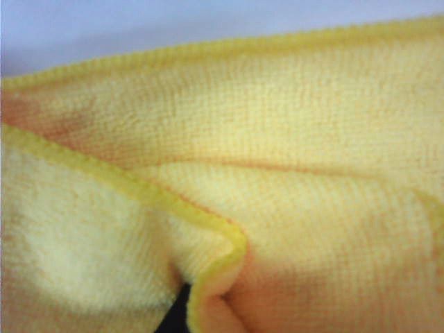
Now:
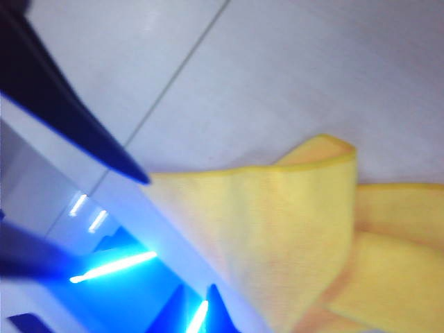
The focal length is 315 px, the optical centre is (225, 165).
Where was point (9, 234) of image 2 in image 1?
out of view
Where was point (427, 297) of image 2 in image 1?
out of view
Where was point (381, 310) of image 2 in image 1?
out of view
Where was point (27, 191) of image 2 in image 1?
out of view
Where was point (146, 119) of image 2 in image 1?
out of view
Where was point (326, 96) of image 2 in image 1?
out of view
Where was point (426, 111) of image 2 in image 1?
out of view
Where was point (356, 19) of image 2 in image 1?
out of view
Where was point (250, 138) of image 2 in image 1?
out of view
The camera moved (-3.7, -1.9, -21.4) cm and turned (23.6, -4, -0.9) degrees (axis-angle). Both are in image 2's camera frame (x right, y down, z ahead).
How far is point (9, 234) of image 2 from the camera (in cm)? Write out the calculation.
Match in image 1: out of view, so can't triangulate
Depth ≈ 10.6 cm
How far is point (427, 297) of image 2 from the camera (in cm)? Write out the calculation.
Match in image 1: out of view, so can't triangulate
Depth ≈ 22.3 cm
